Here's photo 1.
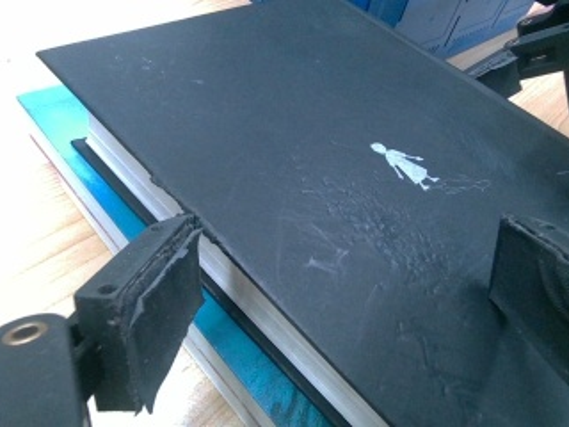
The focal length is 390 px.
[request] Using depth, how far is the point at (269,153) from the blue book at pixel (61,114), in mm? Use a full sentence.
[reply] Measured in 3D, the distance from the point at (269,153) to the blue book at pixel (61,114) is 106 mm.
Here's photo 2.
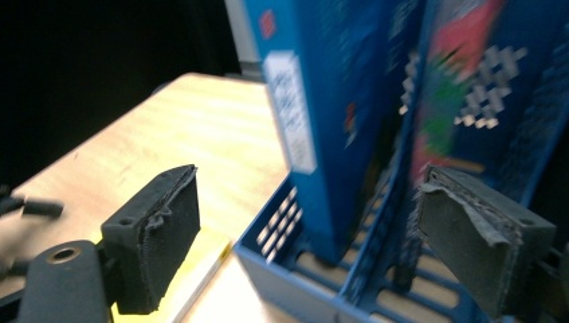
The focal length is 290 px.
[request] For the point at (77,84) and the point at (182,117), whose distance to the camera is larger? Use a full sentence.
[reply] Of the point at (77,84) and the point at (182,117), the more distant from the viewpoint is the point at (77,84).
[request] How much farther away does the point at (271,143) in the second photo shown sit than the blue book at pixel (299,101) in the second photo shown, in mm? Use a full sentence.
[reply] The front-to-back separation from the blue book at pixel (299,101) in the second photo shown back to the point at (271,143) in the second photo shown is 271 mm.
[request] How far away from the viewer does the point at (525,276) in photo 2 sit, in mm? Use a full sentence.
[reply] The point at (525,276) in photo 2 lies at roughly 61 mm from the camera.
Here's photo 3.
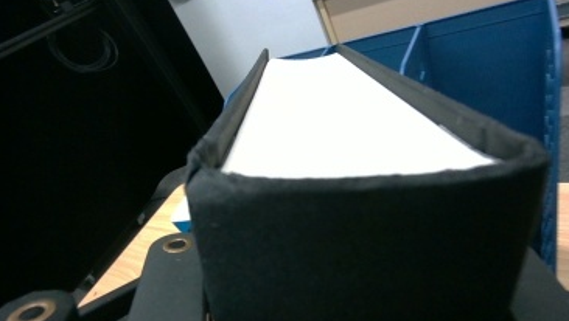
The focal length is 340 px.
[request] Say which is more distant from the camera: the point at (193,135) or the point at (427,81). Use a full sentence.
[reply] Given the point at (193,135) and the point at (427,81), the farther one from the lens is the point at (193,135).
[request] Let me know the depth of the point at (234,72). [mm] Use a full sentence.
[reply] The distance from the camera to the point at (234,72) is 1821 mm.
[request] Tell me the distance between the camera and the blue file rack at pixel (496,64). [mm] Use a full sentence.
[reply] The scene depth at the blue file rack at pixel (496,64) is 263 mm.
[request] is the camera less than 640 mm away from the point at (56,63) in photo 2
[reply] no
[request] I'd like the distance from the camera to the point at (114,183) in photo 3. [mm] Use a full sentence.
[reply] The point at (114,183) in photo 3 is at a depth of 1653 mm.
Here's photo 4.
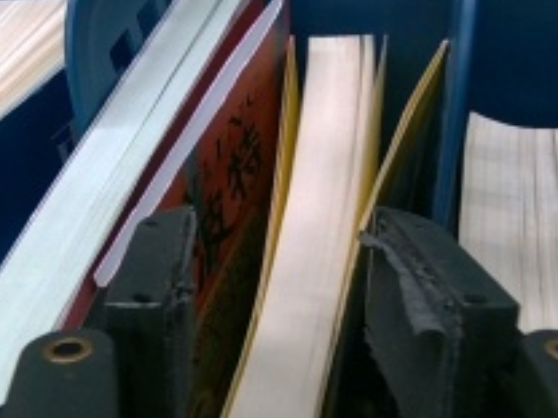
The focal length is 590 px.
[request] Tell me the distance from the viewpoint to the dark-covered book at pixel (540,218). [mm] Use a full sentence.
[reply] The dark-covered book at pixel (540,218) lies at roughly 151 mm from the camera.
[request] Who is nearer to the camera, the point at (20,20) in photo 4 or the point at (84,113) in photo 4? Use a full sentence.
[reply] Comparing the point at (20,20) in photo 4 with the point at (84,113) in photo 4, the nearer to the camera is the point at (84,113) in photo 4.
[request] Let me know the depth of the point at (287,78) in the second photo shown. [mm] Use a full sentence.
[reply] The estimated depth of the point at (287,78) in the second photo shown from the camera is 159 mm.
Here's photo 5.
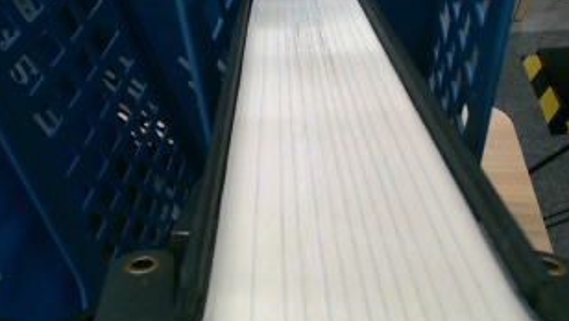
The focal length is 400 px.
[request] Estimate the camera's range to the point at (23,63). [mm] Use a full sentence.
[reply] The distance from the camera to the point at (23,63) comes out to 157 mm.
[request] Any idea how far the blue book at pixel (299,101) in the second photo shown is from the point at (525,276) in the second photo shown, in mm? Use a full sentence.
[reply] The Euclidean distance from the blue book at pixel (299,101) in the second photo shown to the point at (525,276) in the second photo shown measures 127 mm.
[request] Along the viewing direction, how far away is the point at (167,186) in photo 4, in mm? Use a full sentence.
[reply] The point at (167,186) in photo 4 has a depth from the camera of 122 mm.
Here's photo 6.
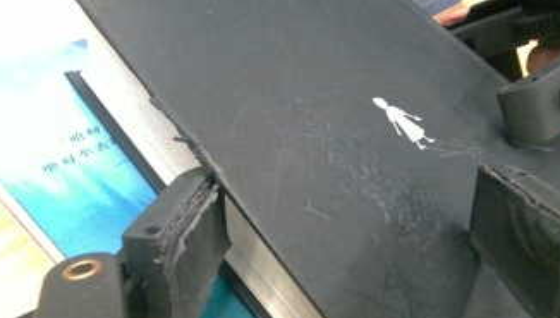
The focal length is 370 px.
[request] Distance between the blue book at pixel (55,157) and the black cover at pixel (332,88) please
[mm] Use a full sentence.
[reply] Between the blue book at pixel (55,157) and the black cover at pixel (332,88), the distance is 96 mm.
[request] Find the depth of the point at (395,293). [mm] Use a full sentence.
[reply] The image puts the point at (395,293) at a depth of 80 mm.
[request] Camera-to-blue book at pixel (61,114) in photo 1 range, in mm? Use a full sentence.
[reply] Judging by eye, the blue book at pixel (61,114) in photo 1 is 163 mm from the camera.
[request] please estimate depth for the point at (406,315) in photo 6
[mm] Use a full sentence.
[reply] The point at (406,315) in photo 6 appears at a camera distance of 78 mm.
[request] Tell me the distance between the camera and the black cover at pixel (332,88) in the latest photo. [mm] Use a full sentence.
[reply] The z-distance from the camera to the black cover at pixel (332,88) in the latest photo is 123 mm.
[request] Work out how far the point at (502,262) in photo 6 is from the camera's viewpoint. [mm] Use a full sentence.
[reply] Along the camera's viewing axis, the point at (502,262) in photo 6 is 79 mm out.
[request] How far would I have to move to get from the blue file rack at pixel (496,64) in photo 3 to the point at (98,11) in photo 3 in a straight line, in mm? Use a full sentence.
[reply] Measured in 3D, the distance from the blue file rack at pixel (496,64) in photo 3 to the point at (98,11) in photo 3 is 1668 mm.
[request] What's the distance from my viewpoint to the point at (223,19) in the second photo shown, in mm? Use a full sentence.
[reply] The point at (223,19) in the second photo shown sits 1451 mm from the camera.
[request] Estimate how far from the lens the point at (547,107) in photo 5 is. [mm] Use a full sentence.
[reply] The distance from the camera to the point at (547,107) in photo 5 comes out to 1158 mm.
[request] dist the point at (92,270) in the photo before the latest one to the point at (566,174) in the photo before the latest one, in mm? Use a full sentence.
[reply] A string stretched from the point at (92,270) in the photo before the latest one to the point at (566,174) in the photo before the latest one would measure 1156 mm.
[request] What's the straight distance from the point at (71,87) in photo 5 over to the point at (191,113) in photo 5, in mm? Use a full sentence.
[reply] The straight-line distance between the point at (71,87) in photo 5 and the point at (191,113) in photo 5 is 101 mm.
